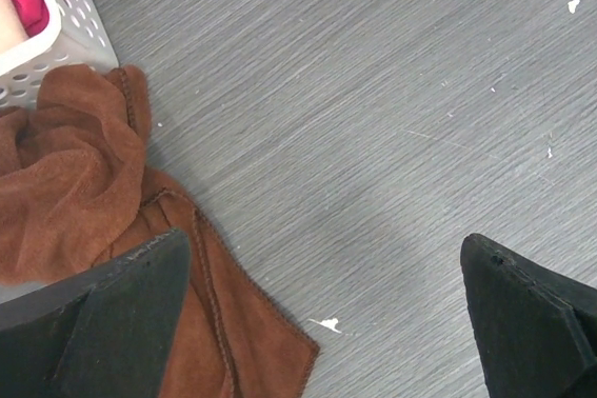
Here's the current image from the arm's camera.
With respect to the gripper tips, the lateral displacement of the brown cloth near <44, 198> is 0.170m left.
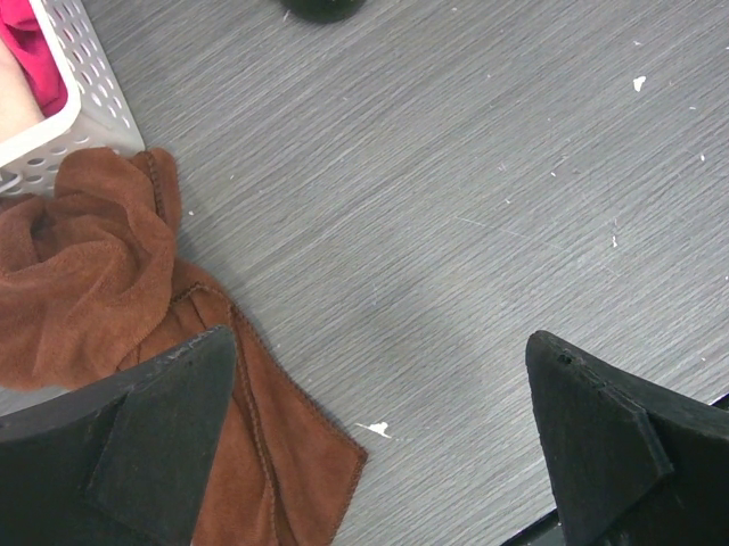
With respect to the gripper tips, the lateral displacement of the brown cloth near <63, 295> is 0.173m left.
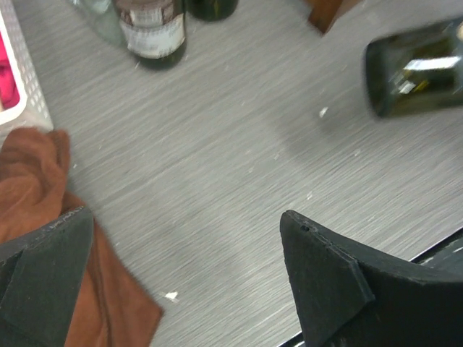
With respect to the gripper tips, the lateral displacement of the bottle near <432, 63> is 0.187m right.
